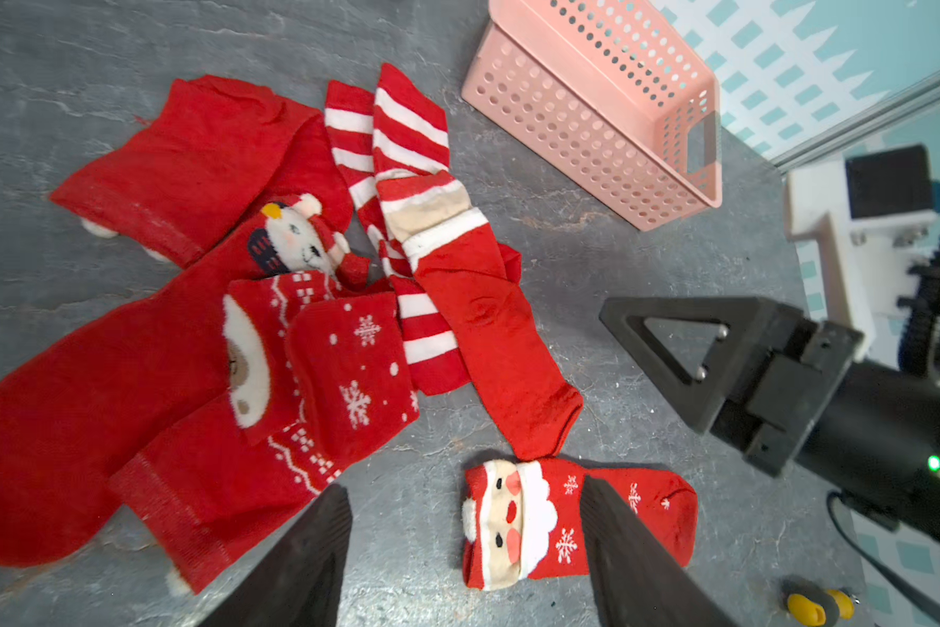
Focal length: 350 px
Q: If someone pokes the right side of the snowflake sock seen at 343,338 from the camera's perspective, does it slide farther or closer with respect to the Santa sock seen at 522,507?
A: farther
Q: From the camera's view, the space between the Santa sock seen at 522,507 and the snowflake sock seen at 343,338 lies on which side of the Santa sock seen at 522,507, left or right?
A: left
